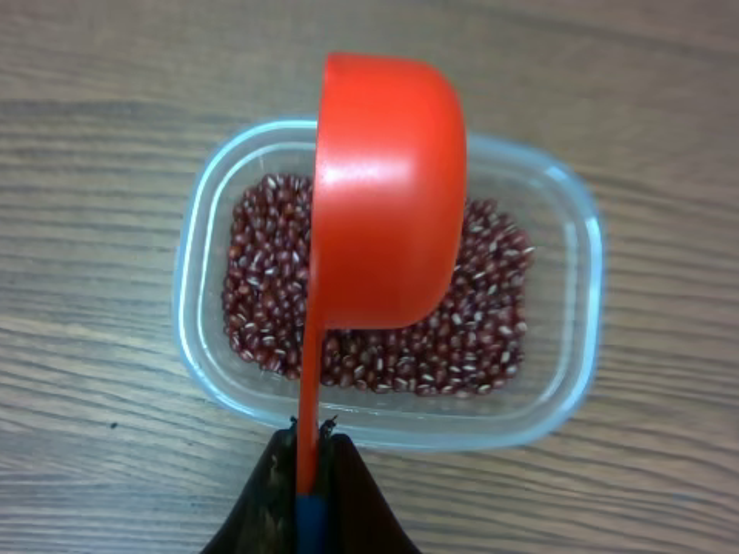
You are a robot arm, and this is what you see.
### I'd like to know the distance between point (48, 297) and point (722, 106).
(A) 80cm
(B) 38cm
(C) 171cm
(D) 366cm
B

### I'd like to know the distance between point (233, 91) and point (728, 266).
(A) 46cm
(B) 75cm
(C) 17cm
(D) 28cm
D

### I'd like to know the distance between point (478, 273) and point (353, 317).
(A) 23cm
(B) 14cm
B

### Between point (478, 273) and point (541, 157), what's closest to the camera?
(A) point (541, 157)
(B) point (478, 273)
A

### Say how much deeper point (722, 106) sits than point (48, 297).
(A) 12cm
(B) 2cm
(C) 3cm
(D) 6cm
D

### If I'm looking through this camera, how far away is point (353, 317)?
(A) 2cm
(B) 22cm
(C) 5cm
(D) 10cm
D

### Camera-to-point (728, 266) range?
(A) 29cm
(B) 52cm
A

